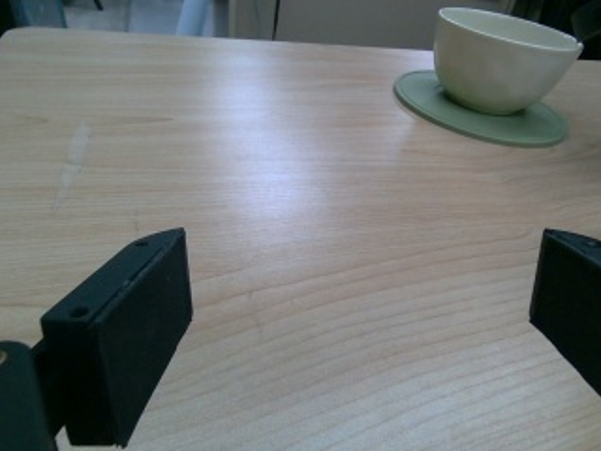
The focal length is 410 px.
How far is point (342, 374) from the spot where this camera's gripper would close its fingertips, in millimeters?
57

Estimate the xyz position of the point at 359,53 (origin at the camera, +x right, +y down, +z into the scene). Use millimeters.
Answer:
(67, -194, 456)

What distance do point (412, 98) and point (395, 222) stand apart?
0.18m

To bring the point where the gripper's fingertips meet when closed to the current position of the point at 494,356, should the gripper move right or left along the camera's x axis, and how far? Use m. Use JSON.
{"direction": "right", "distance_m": 0.062}

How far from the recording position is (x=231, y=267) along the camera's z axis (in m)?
0.18

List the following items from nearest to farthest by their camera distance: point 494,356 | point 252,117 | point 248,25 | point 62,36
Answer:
point 494,356
point 252,117
point 62,36
point 248,25

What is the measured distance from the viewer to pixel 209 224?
20.2 centimetres

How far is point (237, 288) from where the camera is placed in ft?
0.57

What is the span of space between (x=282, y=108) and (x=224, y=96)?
4.6 cm

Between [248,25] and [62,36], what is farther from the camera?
[248,25]

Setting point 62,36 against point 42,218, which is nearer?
point 42,218

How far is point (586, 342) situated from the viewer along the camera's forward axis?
0.254ft

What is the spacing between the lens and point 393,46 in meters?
1.62

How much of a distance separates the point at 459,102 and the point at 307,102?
0.14 meters

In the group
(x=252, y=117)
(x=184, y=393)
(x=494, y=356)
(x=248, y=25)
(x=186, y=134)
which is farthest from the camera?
(x=248, y=25)

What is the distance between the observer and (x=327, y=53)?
0.44 m

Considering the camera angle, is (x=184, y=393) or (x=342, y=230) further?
(x=342, y=230)

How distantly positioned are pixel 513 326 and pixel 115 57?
362mm

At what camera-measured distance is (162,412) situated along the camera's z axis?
0.13m

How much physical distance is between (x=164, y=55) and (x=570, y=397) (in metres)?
0.39

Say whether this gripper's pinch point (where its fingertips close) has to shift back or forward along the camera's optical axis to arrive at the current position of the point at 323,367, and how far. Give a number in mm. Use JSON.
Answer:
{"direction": "forward", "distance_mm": 35}

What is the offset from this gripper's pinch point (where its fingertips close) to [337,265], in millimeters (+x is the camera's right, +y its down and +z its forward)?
(1, 11, 77)

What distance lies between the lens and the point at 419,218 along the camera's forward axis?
0.22 meters

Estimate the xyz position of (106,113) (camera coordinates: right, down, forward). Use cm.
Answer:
(-12.8, -7.4, 27.6)

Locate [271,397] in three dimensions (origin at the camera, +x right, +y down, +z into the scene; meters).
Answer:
(-0.010, 0.058, 0.137)

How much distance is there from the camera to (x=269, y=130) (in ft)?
0.94

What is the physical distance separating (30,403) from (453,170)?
0.881 ft
